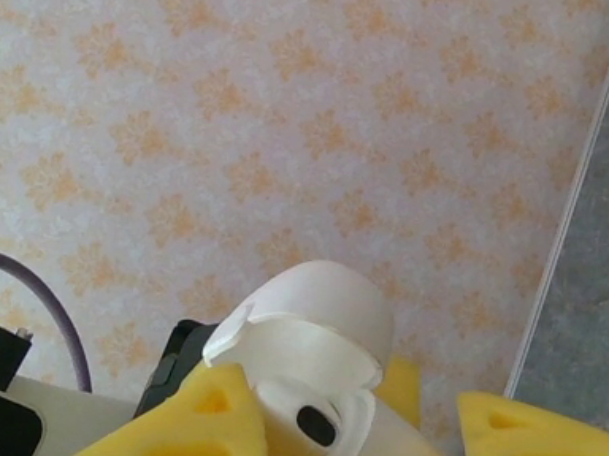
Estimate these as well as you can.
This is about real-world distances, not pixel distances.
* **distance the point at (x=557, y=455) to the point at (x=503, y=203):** 71cm.
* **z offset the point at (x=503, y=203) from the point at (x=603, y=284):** 16cm.
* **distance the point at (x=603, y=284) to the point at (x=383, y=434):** 58cm.
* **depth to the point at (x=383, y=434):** 8cm.
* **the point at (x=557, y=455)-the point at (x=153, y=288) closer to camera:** The point at (x=557, y=455).
